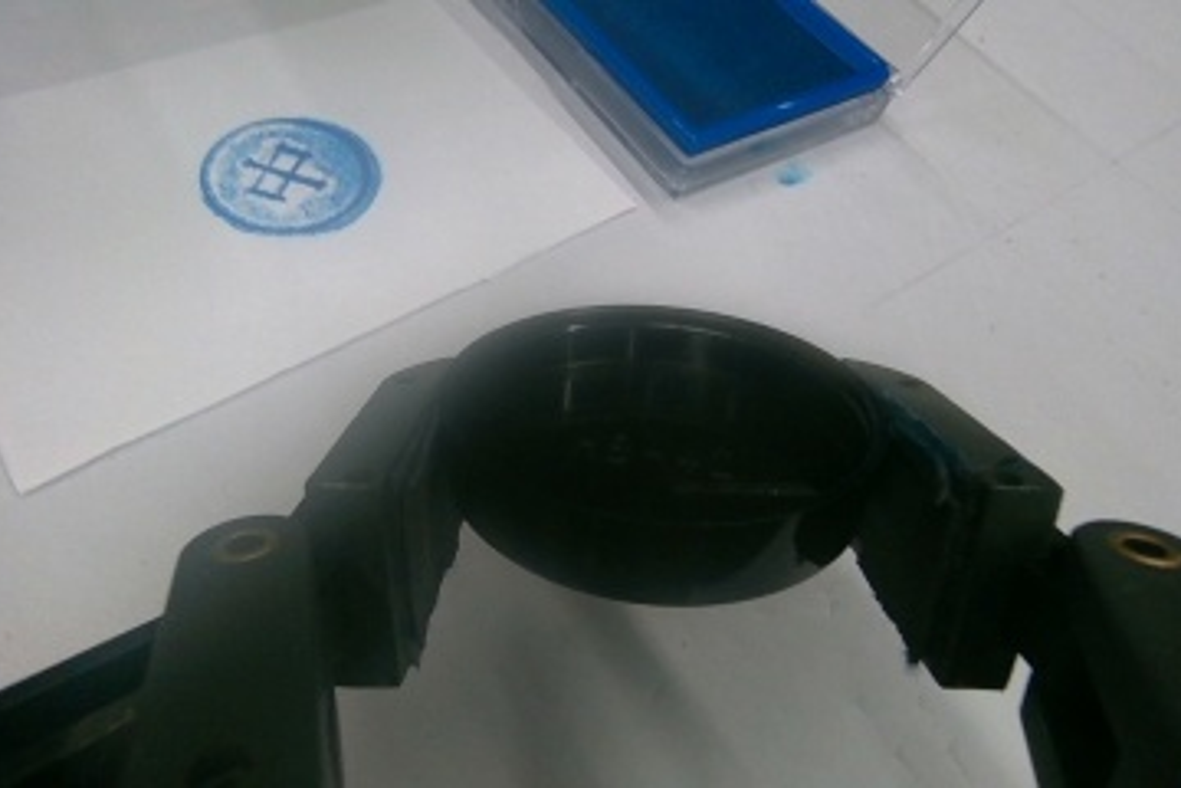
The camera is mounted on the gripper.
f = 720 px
Query: Looking through the back of a transparency of this image, is the stamp on the right or left of the glossy black dome-shaped cap near (664, 441)?
Result: Right
Query: Which direction, left or right, is a sideways-moving arm going if it passes over the glossy black dome-shaped cap near (664, 441) before the stamp?
Result: Left
Query: First claim: the stamp is closer to the camera than the glossy black dome-shaped cap near (664, 441). Second claim: the glossy black dome-shaped cap near (664, 441) is closer to the camera than the stamp. Which should be accepted, the second claim or the first claim?
Result: The second claim
Query: When rendering a z-buffer whose values increase with distance from the camera, which has the smaller value, the glossy black dome-shaped cap near (664, 441) or the stamp?
Result: The glossy black dome-shaped cap
